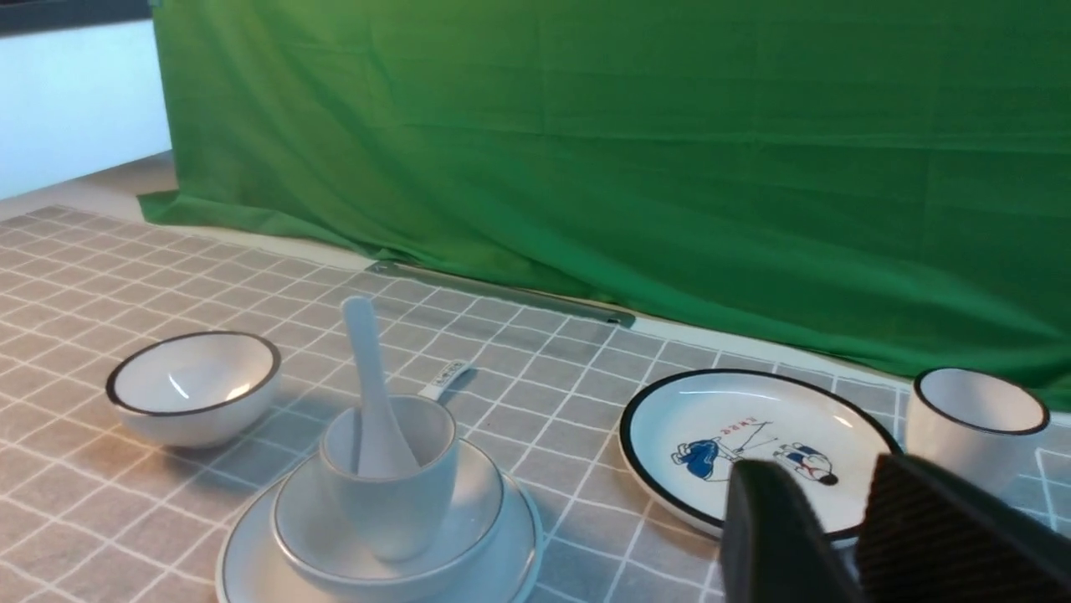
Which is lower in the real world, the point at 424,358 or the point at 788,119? The point at 424,358 is lower.
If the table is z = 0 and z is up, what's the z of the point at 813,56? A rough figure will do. It's 24 cm up.
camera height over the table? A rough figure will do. The camera is at 35 cm.
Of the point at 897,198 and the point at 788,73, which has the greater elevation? The point at 788,73 is higher.
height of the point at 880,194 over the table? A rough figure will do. Its height is 14 cm.
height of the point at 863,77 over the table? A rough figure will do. Its height is 23 cm.
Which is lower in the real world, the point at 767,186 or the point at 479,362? It's the point at 479,362.
